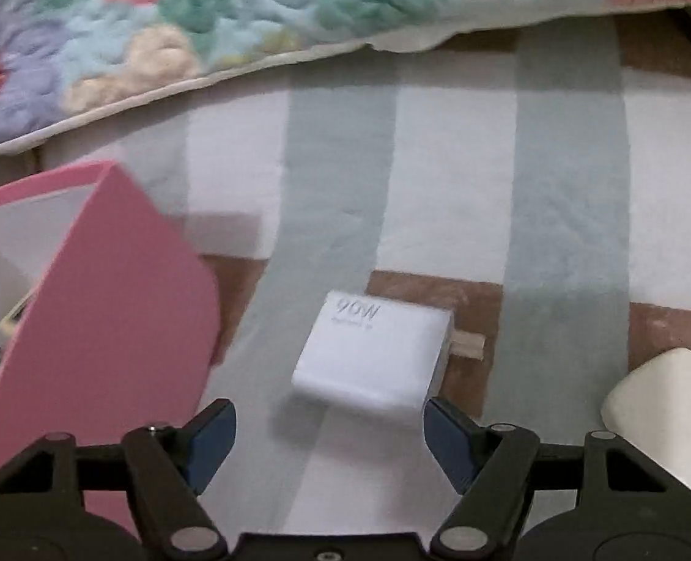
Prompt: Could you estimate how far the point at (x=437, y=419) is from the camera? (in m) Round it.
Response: It's about 0.11 metres away.

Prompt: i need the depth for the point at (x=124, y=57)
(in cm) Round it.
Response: Estimated at 23 centimetres.

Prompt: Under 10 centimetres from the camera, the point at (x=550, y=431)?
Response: no

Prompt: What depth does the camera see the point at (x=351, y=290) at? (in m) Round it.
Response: I'd estimate 0.23 metres.

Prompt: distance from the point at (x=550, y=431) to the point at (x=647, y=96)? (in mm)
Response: Around 190 millimetres, point to point.

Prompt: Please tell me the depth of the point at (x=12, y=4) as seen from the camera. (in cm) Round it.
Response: Depth: 20 centimetres.

